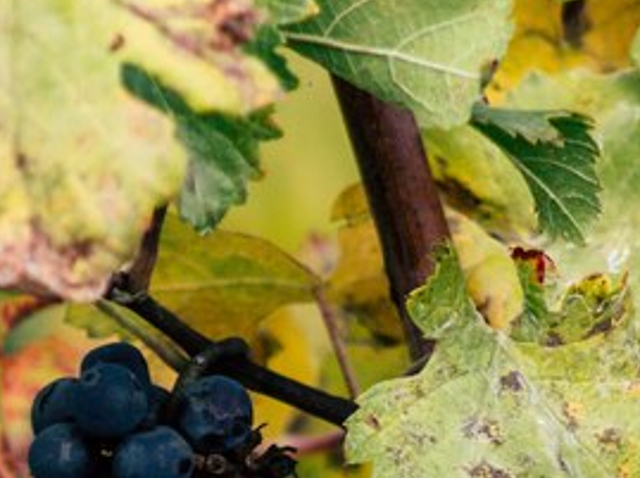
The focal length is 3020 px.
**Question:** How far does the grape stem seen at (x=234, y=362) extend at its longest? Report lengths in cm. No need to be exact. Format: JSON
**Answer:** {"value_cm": 4}

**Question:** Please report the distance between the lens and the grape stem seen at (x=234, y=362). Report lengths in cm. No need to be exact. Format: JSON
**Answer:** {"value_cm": 48}

